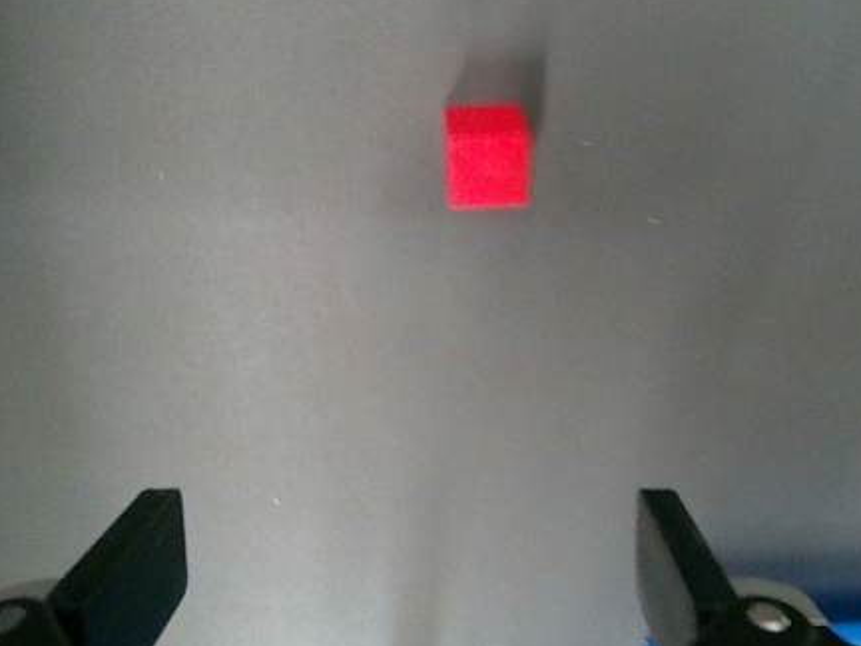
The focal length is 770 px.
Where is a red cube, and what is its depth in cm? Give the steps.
Pixel: (487, 138)
Endpoints: (487, 106), (491, 208)
Apparent size = √((491 - 487)² + (208 - 106)²) = 102 px
Actual size ≈ 4.6 cm
Depth = focal length · actual size / apparent size = 770 · 4.6 / 102 = 34.7 cm
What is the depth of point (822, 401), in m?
0.458
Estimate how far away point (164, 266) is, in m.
0.389
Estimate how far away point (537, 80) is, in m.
0.349
